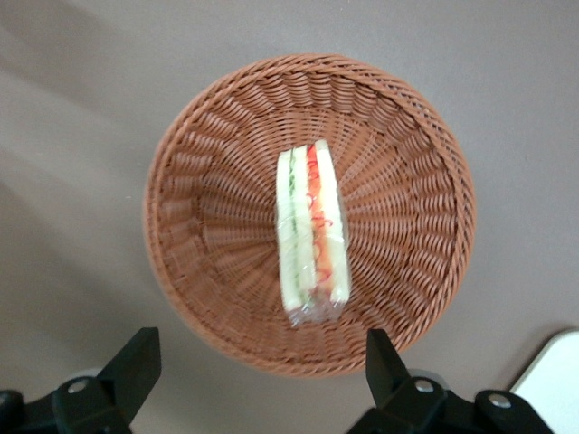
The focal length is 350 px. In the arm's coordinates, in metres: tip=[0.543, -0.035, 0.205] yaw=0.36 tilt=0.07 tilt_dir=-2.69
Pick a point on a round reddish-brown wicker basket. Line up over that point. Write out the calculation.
Round reddish-brown wicker basket: at (403, 175)
Going straight down, the gripper lands at: (283, 271)
Error right in the picture ≈ 0.105 m
Error up in the picture ≈ 0.064 m
Picture right, in the arm's axes = (cos(yaw), sin(yaw)) = (cos(0.36), sin(0.36)) = (0.936, 0.352)
Picture up, in the arm's axes = (-sin(yaw), cos(yaw)) = (-0.352, 0.936)
Move = error right × picture right + error up × picture up = 0.105 × (0.936, 0.352) + 0.064 × (-0.352, 0.936) = (0.076, 0.097) m
Goal = tip + move = (0.543, -0.035) + (0.076, 0.097) = (0.619, 0.062) m
Length of the move = √(0.076² + 0.097²) = 0.123 m
Lined up already (within 0.02 m)? 0.123 ≥ 0.02, so no
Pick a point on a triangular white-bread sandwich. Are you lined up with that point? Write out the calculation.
Triangular white-bread sandwich: at (314, 270)
Going straight down, the gripper lands at: (283, 271)
Error right in the picture ≈ 0.021 m
Error up in the picture ≈ 0.003 m
Picture right, in the arm's axes = (cos(yaw), sin(yaw)) = (cos(0.36), sin(0.36)) = (0.936, 0.352)
Picture up, in the arm's axes = (-sin(yaw), cos(yaw)) = (-0.352, 0.936)
Move = error right × picture right + error up × picture up = 0.021 × (0.936, 0.352) + 0.003 × (-0.352, 0.936) = (0.019, 0.010) m
Goal = tip + move = (0.543, -0.035) + (0.019, 0.010) = (0.562, -0.025) m
Length of the move = √(0.019² + 0.010²) = 0.021 m
Lined up (within 0.02 m)? 0.021 ≥ 0.02, so no
